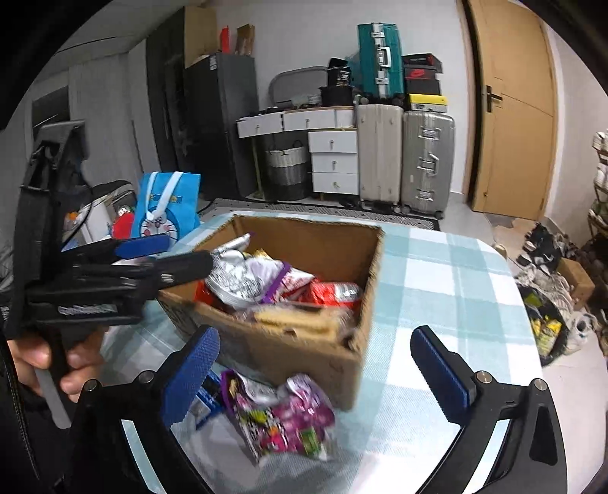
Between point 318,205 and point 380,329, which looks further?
point 318,205

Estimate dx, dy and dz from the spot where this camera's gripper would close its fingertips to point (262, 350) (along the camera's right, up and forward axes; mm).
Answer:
(-42, -32, 41)

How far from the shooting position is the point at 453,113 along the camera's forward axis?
1500 millimetres

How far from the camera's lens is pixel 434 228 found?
1.546 meters

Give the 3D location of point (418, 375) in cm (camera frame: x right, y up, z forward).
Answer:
(11.6, -12.6, 22.2)

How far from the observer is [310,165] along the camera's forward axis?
2.032 meters

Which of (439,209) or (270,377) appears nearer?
(270,377)

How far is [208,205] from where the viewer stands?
7.458 ft

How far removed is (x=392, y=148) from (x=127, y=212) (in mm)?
1682

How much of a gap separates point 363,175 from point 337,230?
1.635 m

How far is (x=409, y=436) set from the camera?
0.546 feet

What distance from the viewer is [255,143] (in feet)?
6.753

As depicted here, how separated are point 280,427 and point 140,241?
0.689 ft

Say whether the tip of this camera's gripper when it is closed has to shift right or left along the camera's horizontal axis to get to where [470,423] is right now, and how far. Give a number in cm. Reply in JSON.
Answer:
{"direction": "right", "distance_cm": 4.5}

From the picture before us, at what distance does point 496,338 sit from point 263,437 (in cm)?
30.8

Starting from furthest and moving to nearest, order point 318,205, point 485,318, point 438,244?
point 318,205 → point 438,244 → point 485,318

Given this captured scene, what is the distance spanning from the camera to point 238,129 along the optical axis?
1869 millimetres

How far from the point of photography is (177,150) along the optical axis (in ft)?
7.660

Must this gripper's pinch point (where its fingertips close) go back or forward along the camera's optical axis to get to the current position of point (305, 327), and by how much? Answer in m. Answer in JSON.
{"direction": "forward", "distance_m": 0.028}

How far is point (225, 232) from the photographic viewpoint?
31.8 centimetres

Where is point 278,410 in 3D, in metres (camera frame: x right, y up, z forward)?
(-0.029, -0.116, 0.156)

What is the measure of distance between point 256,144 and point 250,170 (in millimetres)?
290

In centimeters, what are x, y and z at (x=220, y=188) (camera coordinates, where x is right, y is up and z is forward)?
(-101.9, 80.7, 230.0)

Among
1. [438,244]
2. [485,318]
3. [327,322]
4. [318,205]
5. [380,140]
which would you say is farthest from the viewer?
[318,205]

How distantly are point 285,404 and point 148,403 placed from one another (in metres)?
0.131

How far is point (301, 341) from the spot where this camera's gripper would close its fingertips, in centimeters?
2.4

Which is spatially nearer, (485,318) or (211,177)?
(485,318)
